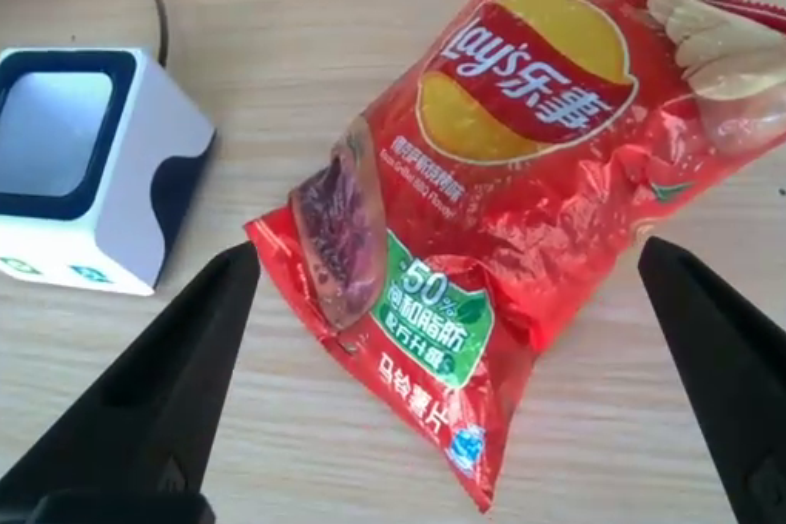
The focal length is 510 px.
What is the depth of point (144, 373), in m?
0.082
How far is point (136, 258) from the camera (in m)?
0.257
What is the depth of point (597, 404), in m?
0.219
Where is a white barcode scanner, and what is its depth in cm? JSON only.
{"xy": [57, 154], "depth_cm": 24.7}
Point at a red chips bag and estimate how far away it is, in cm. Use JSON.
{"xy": [510, 231], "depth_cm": 17.1}
